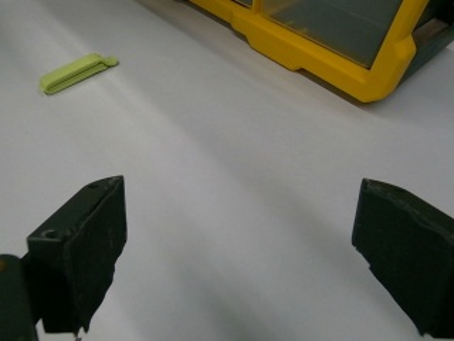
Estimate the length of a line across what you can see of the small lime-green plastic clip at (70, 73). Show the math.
True size ≈ 6.2 cm
Endpoints: (40, 88), (108, 56)
Size in the image = sqrt((108 - 40)^2 + (88 - 56)^2) = 75 px
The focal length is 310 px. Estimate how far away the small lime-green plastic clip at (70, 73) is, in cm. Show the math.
Depth = focal length * true size / size in the image = 310 * 6.2 / 75 = 25.6 cm
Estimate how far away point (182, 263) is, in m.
0.163
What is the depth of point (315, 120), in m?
0.228
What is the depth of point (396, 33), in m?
0.190
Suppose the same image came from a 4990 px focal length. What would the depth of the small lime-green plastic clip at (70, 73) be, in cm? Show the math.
Depth = focal length * true size / size in the image = 4990 * 6.2 / 75 = 412.5 cm
